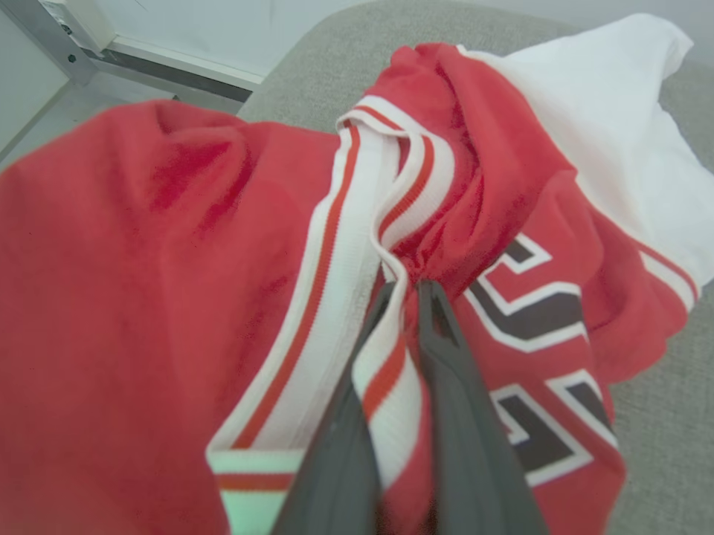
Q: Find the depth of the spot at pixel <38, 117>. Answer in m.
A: ~0.639 m.
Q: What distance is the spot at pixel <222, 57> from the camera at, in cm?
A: ~56.9 cm.
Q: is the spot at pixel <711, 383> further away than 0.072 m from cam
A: Yes.
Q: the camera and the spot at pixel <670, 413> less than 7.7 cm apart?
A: No.
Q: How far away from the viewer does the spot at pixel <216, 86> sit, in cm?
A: ~63.1 cm.
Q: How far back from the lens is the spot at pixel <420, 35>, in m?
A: ~0.211 m.
